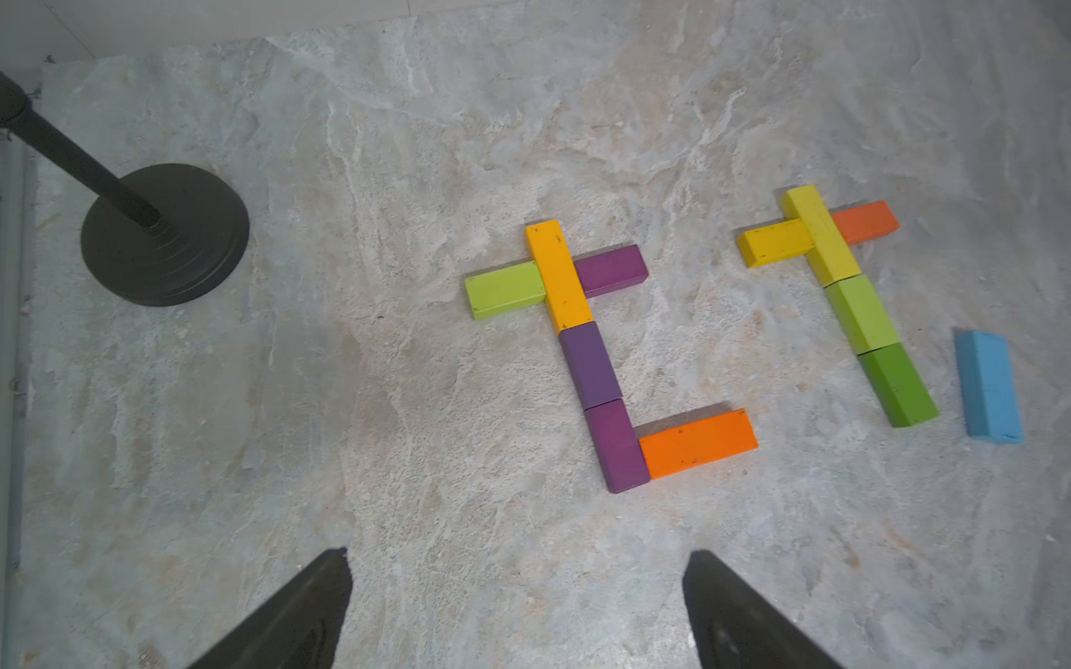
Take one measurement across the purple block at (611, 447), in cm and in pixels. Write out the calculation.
Actual size ≈ 3.1 cm
Opposite edges: (597, 453), (637, 439)
Apparent size = √((637 − 597)² + (453 − 439)²) = 42 px
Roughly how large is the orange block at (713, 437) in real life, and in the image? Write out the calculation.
Actual size ≈ 8.5 cm
Opposite edges: (645, 459), (751, 426)
Apparent size = √((751 − 645)² + (459 − 426)²) = 111 px
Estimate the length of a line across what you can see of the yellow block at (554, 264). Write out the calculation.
Actual size ≈ 8.7 cm
Opposite edges: (540, 223), (575, 326)
Apparent size = √((575 − 540)² + (326 − 223)²) = 109 px
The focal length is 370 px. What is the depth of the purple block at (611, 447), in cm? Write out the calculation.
Depth = focal length × actual size / apparent size = 370 × 3.1 / 42 = 27.3 cm
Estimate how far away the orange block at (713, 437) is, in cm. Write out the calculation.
Depth = focal length × actual size / apparent size = 370 × 8.5 / 111 = 28.3 cm
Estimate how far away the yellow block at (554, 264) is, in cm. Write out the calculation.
Depth = focal length × actual size / apparent size = 370 × 8.7 / 109 = 29.5 cm
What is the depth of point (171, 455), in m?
0.256
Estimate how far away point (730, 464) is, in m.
0.282
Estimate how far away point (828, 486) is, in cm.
28.3
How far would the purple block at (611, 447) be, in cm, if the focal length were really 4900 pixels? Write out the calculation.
Depth = focal length × actual size / apparent size = 4900 × 3.1 / 42 = 361.7 cm
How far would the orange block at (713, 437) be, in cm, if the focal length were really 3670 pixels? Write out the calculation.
Depth = focal length × actual size / apparent size = 3670 × 8.5 / 111 = 281.0 cm
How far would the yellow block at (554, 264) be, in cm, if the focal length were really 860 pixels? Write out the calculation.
Depth = focal length × actual size / apparent size = 860 × 8.7 / 109 = 68.6 cm
